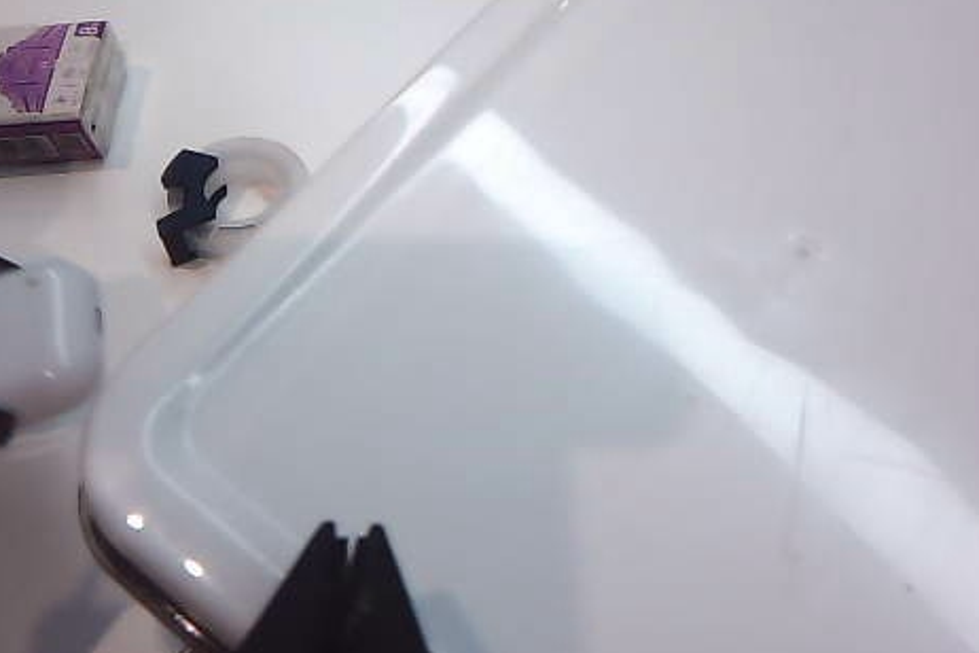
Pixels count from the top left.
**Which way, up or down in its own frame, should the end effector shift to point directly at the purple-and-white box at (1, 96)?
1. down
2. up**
1.

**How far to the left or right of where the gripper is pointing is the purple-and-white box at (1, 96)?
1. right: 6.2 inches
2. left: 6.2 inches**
2.

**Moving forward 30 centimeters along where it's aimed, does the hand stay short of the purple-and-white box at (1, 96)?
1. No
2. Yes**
1.

